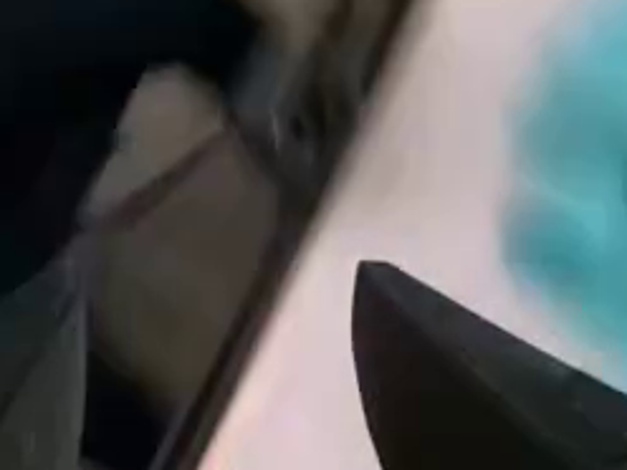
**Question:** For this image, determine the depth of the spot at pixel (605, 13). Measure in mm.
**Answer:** 353 mm

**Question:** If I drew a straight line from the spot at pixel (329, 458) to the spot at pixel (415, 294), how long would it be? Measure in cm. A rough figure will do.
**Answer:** 24 cm

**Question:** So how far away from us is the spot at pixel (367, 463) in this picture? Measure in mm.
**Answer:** 316 mm

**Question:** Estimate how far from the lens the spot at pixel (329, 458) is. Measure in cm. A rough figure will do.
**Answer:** 32 cm

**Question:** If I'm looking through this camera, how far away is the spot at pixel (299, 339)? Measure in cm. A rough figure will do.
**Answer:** 35 cm

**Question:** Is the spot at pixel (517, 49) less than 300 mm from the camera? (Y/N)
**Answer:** N

